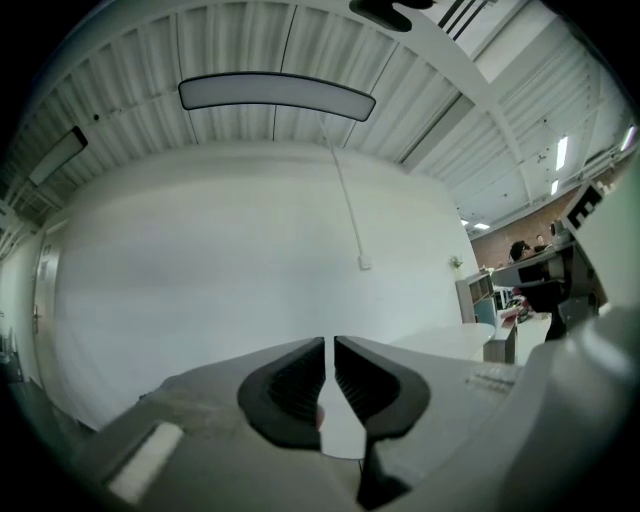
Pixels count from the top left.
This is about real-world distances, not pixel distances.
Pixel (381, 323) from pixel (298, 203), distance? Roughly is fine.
Around 0.98 m, point to point.
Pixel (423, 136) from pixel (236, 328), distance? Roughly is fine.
Around 2.39 m, point to point.
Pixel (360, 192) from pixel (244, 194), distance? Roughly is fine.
Around 0.92 m, point to point.
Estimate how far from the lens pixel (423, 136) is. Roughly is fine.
Depth: 1.22 m.
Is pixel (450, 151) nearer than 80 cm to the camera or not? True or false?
False
